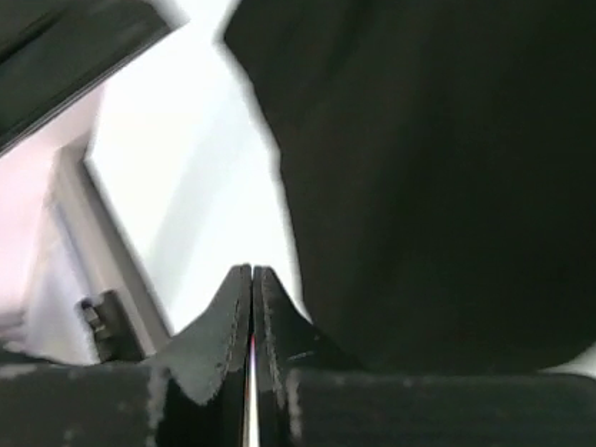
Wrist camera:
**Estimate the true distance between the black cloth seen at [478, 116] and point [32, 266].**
64.3 centimetres

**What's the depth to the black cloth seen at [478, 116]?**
22.4 centimetres

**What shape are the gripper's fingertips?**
They taper upward to narrow tips, together looking like a triangle.

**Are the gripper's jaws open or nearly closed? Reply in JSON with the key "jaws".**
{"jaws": "nearly closed"}

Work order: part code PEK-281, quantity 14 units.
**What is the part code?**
The part code is PEK-281.

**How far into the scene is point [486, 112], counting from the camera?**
22.2 centimetres

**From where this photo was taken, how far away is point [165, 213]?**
44.9 centimetres

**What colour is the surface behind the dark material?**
The surface behind it is white.

